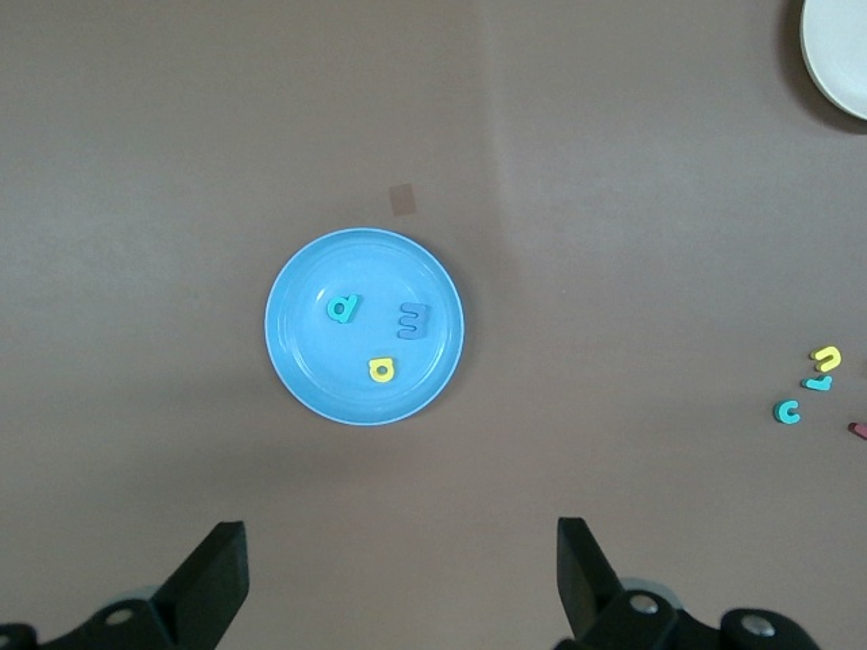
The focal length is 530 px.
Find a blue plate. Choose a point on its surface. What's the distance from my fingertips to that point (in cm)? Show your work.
Where the fingertips would meet: pixel (404, 529), depth ≈ 16.4 cm
Blue plate: pixel (362, 312), depth ≈ 54.1 cm
Forward = object depth - fingertip depth = 54.1 - 16.4 = 37.7 cm
Right of the fingertips ≈ -6.7 cm
Down from the fingertips ≈ -8.2 cm
Total distance = √(forward² + right² + down²) = √(37.7² + (-6.7)² + (-8.2)²) = 39.2 cm
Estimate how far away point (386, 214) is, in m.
0.536
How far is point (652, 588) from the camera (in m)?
0.578
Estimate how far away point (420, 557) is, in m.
0.573
